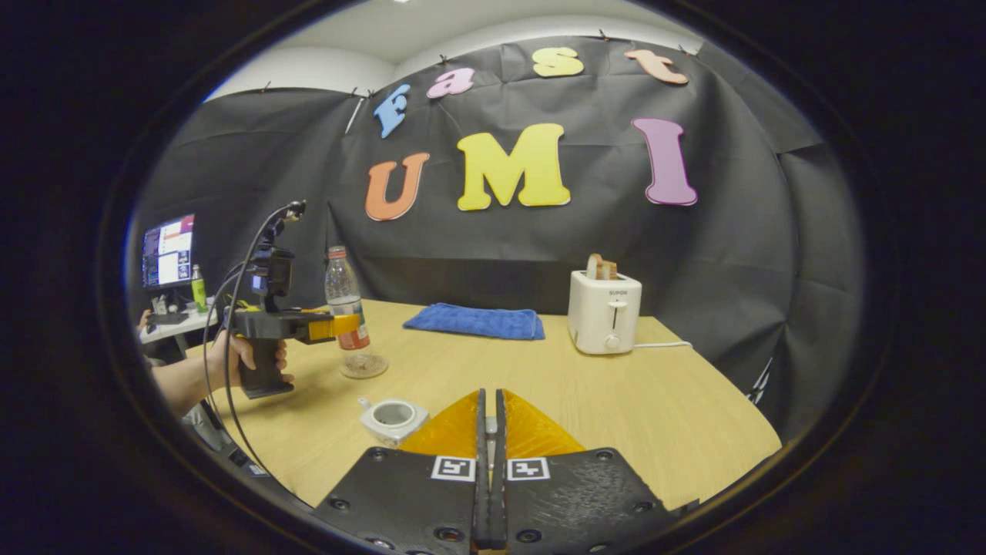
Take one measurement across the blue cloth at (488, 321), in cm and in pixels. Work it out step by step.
Actual span ≈ 35.7 cm
Edge pixels: (415, 316), (543, 326)
Span in the image = √((543 - 415)² + (326 - 316)²) = 128 px
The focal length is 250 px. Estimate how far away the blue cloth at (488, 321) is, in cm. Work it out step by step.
Depth = focal length · actual span / span in the image = 250 · 35.7 / 128 = 69.7 cm
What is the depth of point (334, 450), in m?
0.199
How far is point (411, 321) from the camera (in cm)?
67.4
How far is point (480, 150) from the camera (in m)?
0.716
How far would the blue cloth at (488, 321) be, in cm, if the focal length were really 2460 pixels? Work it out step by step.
Depth = focal length · actual span / span in the image = 2460 · 35.7 / 128 = 686.1 cm
